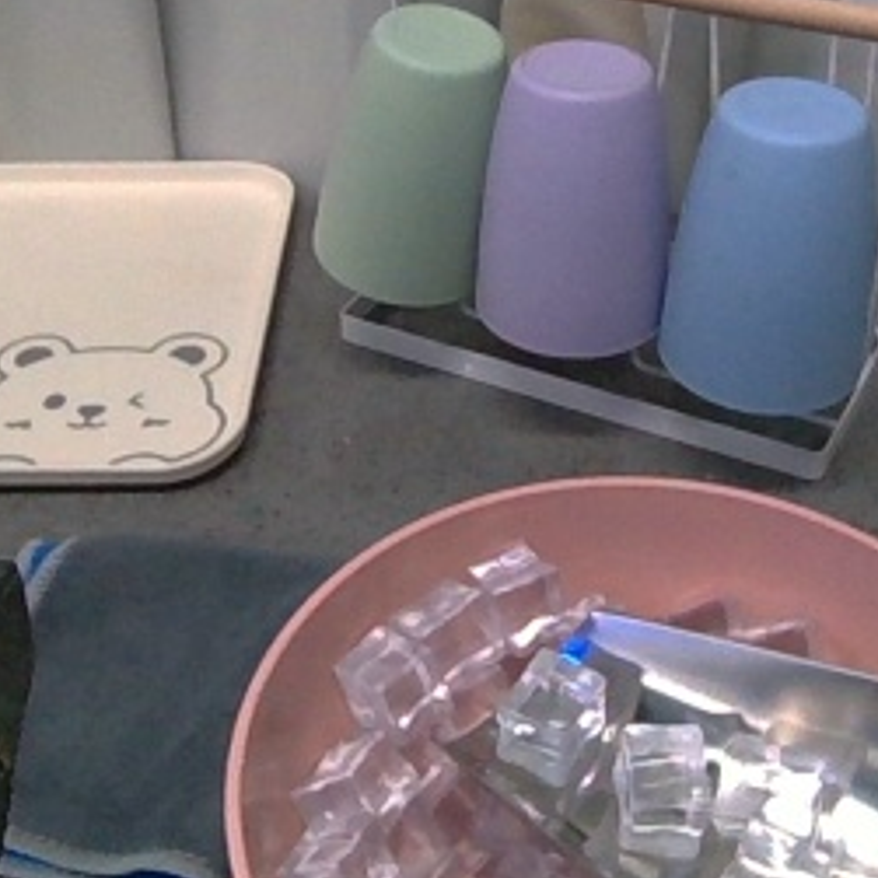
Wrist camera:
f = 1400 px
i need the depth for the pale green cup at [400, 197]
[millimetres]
Roughly 559 millimetres.
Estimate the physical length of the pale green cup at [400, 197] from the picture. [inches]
Roughly 4.9 inches.
